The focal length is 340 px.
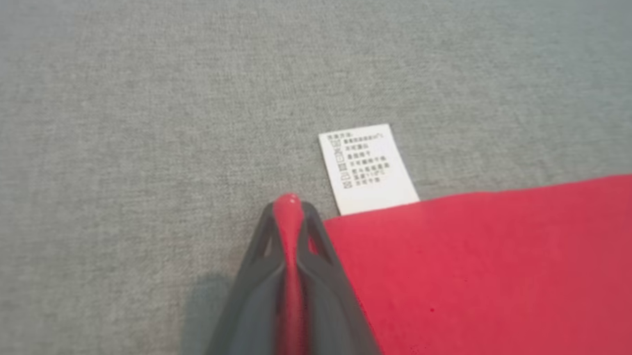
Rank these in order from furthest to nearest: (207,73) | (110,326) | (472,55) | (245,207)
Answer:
(472,55) > (207,73) > (245,207) > (110,326)

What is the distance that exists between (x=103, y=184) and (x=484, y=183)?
124mm

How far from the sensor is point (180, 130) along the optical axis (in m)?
0.110

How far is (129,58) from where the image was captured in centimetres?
12.1

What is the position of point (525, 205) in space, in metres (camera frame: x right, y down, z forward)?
(0.072, 0.010, 0.120)

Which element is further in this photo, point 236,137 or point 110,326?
point 236,137

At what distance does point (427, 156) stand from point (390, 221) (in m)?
0.030

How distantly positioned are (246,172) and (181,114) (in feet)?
0.103

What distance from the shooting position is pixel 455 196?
11.7 centimetres

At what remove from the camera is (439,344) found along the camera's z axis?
9.3 cm

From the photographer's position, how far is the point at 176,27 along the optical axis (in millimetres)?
133

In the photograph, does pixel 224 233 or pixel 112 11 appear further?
pixel 112 11

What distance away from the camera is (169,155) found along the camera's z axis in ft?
0.345

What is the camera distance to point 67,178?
0.095 m

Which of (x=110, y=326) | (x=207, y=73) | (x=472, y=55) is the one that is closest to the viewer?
(x=110, y=326)

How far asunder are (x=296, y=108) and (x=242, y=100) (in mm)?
19

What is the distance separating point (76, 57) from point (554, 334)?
0.181m

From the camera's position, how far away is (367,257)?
0.102 metres

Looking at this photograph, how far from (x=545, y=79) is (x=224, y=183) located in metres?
0.150

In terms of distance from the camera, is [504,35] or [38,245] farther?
[504,35]

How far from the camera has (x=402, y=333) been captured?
9.3 cm

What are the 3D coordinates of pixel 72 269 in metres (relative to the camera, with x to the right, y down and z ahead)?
(-0.064, 0.024, 0.084)

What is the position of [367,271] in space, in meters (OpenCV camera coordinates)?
(0.015, 0.027, 0.100)
